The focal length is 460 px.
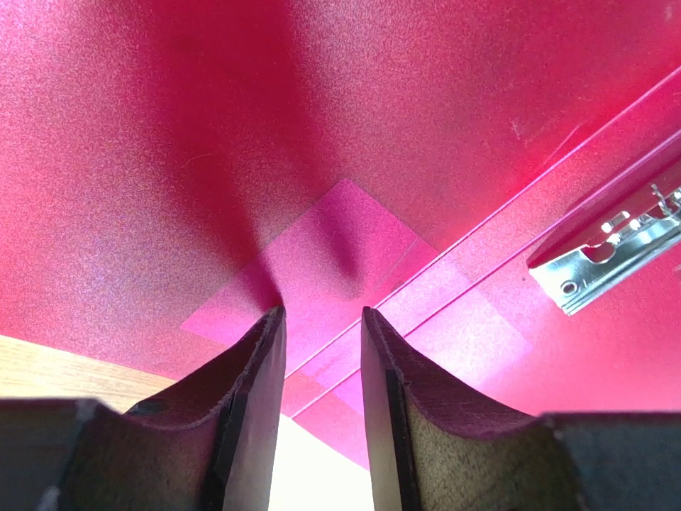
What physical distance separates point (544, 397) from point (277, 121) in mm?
188

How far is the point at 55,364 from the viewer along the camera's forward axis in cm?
13.7

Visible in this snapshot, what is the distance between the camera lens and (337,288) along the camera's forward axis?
0.150 metres

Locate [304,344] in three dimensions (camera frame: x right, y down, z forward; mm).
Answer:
(-13, 32, 164)

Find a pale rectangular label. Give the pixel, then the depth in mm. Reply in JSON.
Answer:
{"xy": [344, 256], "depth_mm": 141}

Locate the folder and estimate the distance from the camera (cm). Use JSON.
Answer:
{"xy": [78, 160], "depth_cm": 9.8}

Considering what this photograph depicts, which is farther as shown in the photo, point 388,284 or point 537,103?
point 388,284

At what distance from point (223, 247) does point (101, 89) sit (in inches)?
1.96

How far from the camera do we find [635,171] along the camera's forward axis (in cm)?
14.8

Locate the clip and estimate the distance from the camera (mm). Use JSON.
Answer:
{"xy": [642, 228], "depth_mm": 154}

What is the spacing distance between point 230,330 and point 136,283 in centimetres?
3.5

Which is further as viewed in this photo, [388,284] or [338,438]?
[338,438]

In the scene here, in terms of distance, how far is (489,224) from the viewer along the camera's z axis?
149 mm

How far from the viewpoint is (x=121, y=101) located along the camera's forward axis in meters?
0.092

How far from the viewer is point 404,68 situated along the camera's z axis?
4.20 inches

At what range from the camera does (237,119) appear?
4.04 inches

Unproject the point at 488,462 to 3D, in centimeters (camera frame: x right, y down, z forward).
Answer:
(1.3, 1.9, 4.2)

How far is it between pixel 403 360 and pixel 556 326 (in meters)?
0.117

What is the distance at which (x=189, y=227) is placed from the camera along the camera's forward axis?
118 mm

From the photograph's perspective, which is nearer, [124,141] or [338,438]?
[124,141]
